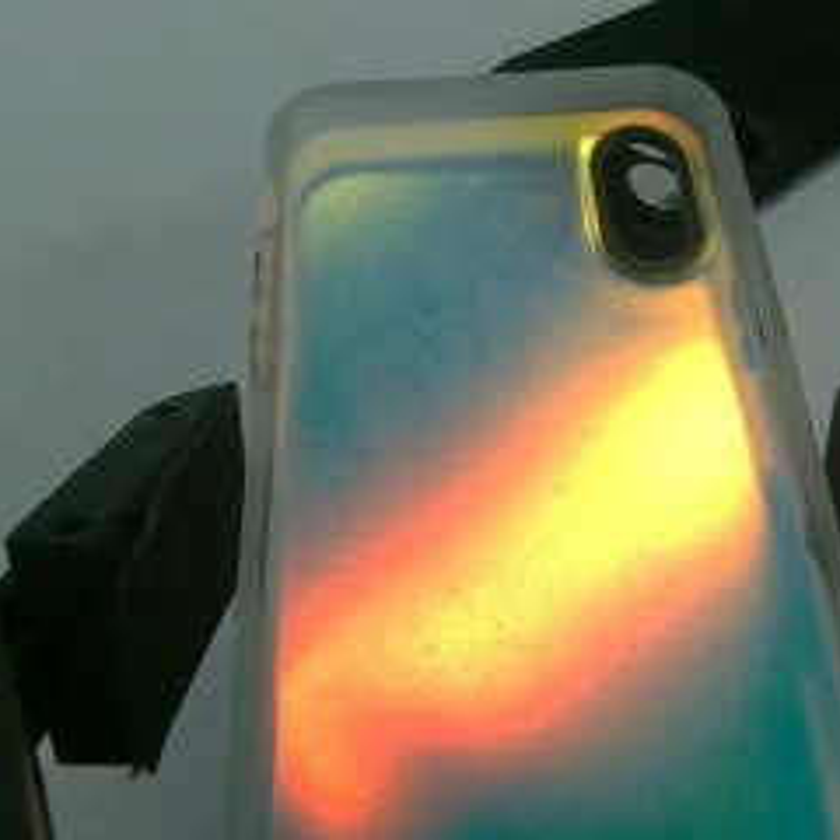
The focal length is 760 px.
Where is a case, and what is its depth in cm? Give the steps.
Pixel: (537, 509)
Edge pixels: (250, 453), (813, 453)
Size in the image = 813 − 250 = 563 px
True size ≈ 6.5 cm
Distance = focal length × true size ÷ size in the image = 760 × 6.5 ÷ 563 = 8.8 cm
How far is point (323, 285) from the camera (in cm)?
10.0
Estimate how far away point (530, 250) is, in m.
0.100
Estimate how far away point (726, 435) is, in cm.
8.7
